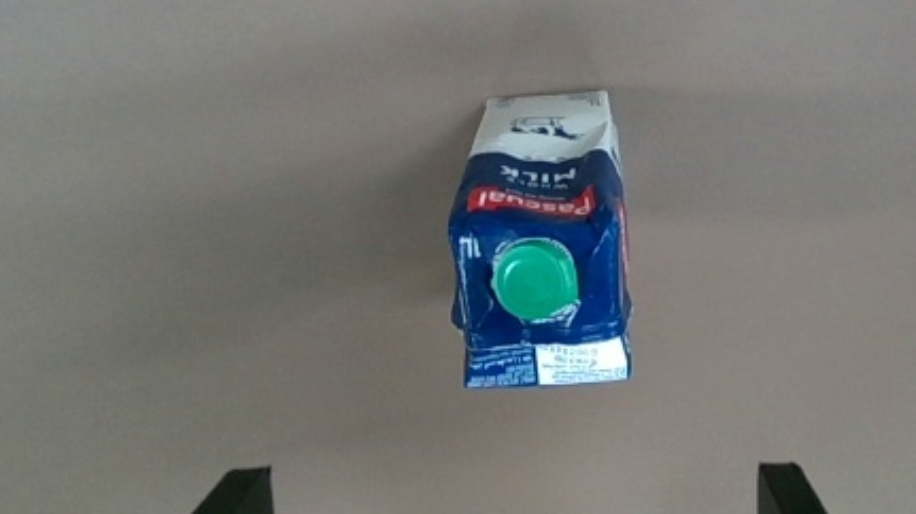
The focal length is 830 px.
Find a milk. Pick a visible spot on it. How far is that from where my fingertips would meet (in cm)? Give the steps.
Where the fingertips would meet: pixel (516, 478), depth ~ 16.4 cm
Milk: pixel (540, 272), depth ~ 31.9 cm
Ahead = object depth - fingertip depth = 31.9 - 16.4 = 15.5 cm
Right of the fingertips ~ -0.1 cm
Down from the fingertips ~ -2.4 cm
Distance = sqrt(ahead**2 + right**2 + down**2) = sqrt(15.5**2 + (-0.1)**2 + (-2.4)**2) = 15.7 cm
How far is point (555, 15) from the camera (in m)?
0.490
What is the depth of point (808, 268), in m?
0.541
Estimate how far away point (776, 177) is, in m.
0.522
